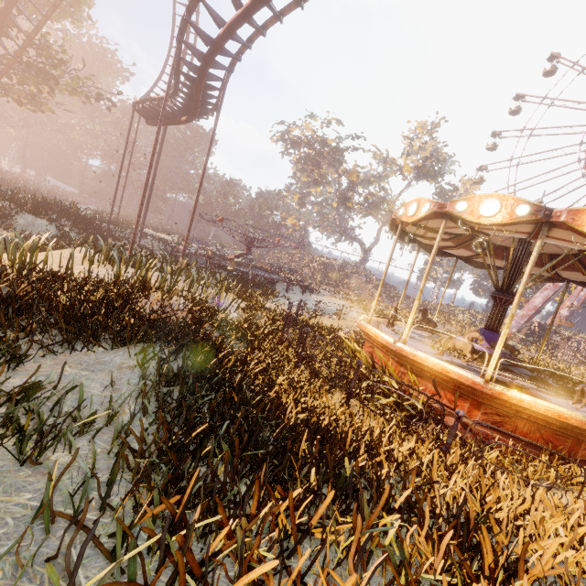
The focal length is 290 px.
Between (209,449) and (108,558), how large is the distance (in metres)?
1.26

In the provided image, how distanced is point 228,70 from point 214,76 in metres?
0.65

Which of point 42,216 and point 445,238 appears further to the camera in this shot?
point 42,216

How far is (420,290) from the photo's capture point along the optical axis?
727cm

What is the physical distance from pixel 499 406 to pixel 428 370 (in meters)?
1.46

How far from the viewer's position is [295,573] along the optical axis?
58.9 inches

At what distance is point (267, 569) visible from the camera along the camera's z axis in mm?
1245

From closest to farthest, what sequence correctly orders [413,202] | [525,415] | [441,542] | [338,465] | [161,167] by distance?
[441,542] → [338,465] → [525,415] → [413,202] → [161,167]

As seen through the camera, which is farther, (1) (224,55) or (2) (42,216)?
(2) (42,216)

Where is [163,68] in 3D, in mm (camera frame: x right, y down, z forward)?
(-12291, -21325, 27797)

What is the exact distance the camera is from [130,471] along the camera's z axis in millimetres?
2158

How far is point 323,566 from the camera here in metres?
1.71

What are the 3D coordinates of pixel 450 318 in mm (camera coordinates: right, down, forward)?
(21461, 3421, 39812)

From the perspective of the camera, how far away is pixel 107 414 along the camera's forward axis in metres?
3.03

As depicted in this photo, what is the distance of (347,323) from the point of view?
16.7m

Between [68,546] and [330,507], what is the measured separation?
159 cm

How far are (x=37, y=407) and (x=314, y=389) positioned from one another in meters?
5.66

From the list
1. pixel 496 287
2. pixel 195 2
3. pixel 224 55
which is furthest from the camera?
pixel 224 55

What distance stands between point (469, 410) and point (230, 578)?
6.49 meters

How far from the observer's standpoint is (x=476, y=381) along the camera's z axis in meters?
5.96

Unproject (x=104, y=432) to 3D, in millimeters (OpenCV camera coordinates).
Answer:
(-1741, 1292, 2711)

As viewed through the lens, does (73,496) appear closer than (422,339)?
Yes

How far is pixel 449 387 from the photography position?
668 cm
